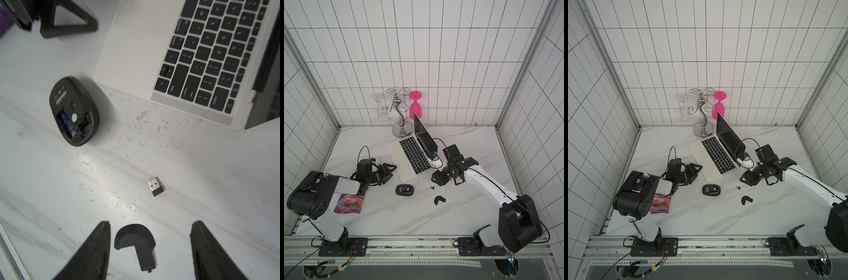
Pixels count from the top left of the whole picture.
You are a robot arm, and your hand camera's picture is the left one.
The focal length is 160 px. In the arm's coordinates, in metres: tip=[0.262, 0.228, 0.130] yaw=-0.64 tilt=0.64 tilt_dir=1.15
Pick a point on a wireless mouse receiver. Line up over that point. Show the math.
Wireless mouse receiver: at (156, 187)
Going straight down, the gripper lands at: (166, 195)
Error right in the picture ~ -0.011 m
Error up in the picture ~ 0.010 m
Picture right, in the arm's axes = (cos(yaw), sin(yaw)) = (cos(-0.64), sin(-0.64)) = (0.802, -0.597)
Picture up, in the arm's axes = (-sin(yaw), cos(yaw)) = (0.597, 0.802)
Move = error right * picture right + error up * picture up = -0.011 * (0.802, -0.597) + 0.010 * (0.597, 0.802) = (-0.003, 0.015) m
Target = tip + move = (0.262, 0.228) + (-0.003, 0.015) = (0.259, 0.243) m
Distance to move = sqrt((-0.003)**2 + 0.015**2) = 0.015 m
Lined up before the move (within 0.02 m)? 0.015 < 0.02, so yes
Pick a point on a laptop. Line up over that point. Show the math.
Laptop: at (134, 48)
Going straight down, the gripper lands at: (166, 195)
Error right in the picture ~ -0.045 m
Error up in the picture ~ 0.200 m
Picture right, in the arm's axes = (cos(yaw), sin(yaw)) = (cos(-0.64), sin(-0.64)) = (0.802, -0.597)
Picture up, in the arm's axes = (-sin(yaw), cos(yaw)) = (0.597, 0.802)
Move = error right * picture right + error up * picture up = -0.045 * (0.802, -0.597) + 0.200 * (0.597, 0.802) = (0.083, 0.187) m
Target = tip + move = (0.262, 0.228) + (0.083, 0.187) = (0.345, 0.415) m
Distance to move = sqrt(0.083**2 + 0.187**2) = 0.205 m
Lined up before the move (within 0.02 m)? 0.205 >= 0.02, so no
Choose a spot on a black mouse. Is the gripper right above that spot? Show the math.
Black mouse: at (74, 111)
Going straight down, the gripper lands at: (166, 195)
Error right in the picture ~ -0.120 m
Error up in the picture ~ 0.104 m
Picture right, in the arm's axes = (cos(yaw), sin(yaw)) = (cos(-0.64), sin(-0.64)) = (0.802, -0.597)
Picture up, in the arm's axes = (-sin(yaw), cos(yaw)) = (0.597, 0.802)
Move = error right * picture right + error up * picture up = -0.120 * (0.802, -0.597) + 0.104 * (0.597, 0.802) = (-0.034, 0.155) m
Target = tip + move = (0.262, 0.228) + (-0.034, 0.155) = (0.228, 0.383) m
Distance to move = sqrt((-0.034)**2 + 0.155**2) = 0.159 m
Lined up (within 0.02 m)? 0.159 >= 0.02, so no
